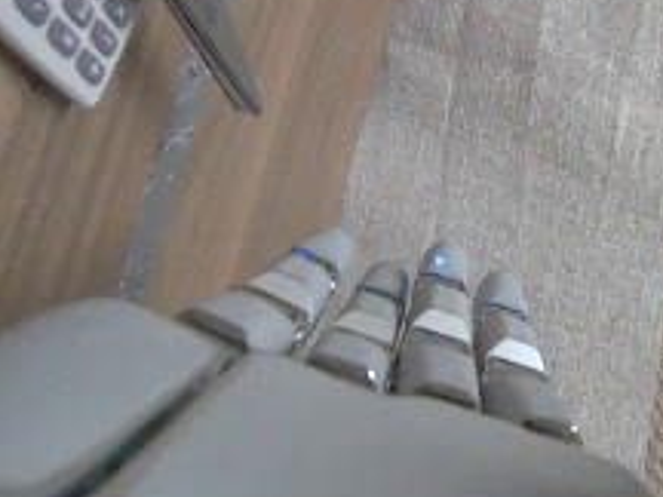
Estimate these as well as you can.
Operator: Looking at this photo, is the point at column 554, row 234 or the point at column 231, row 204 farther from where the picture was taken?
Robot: the point at column 554, row 234
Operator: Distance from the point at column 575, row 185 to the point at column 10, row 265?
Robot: around 381 mm
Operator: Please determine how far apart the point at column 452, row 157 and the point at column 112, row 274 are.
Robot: around 310 mm
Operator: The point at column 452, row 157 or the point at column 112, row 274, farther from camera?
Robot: the point at column 452, row 157
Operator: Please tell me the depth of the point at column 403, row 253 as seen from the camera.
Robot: around 509 mm
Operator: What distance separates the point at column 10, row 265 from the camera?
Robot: around 199 mm
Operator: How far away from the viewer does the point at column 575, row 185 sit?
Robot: around 481 mm
